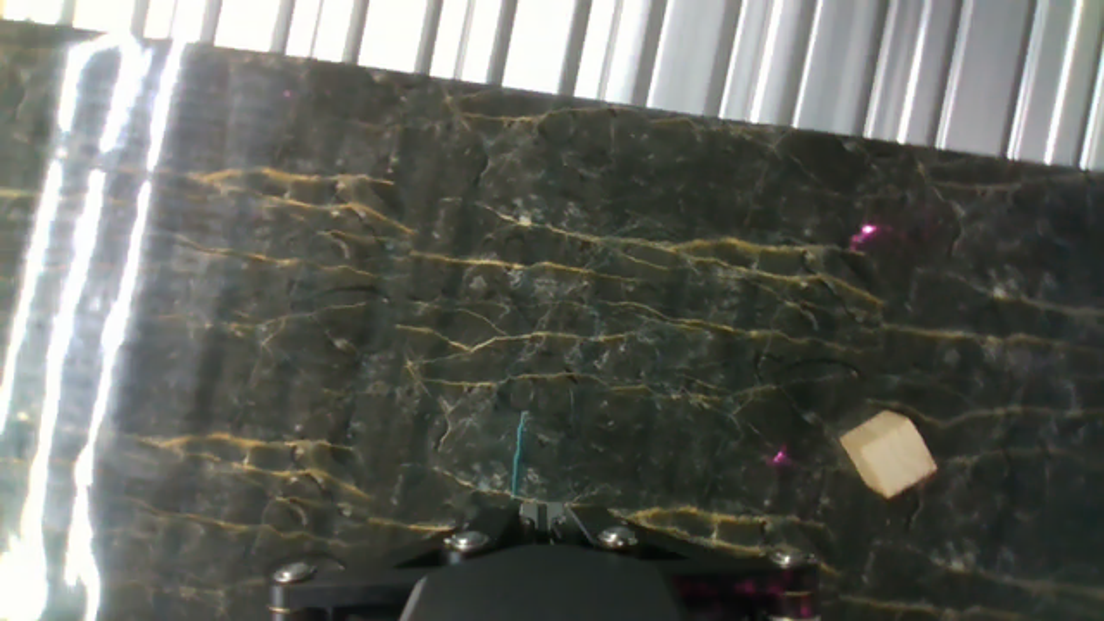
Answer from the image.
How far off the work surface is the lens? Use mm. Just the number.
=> 411
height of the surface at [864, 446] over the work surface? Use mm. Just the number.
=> 27
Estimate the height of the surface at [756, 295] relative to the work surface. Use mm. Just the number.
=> 0
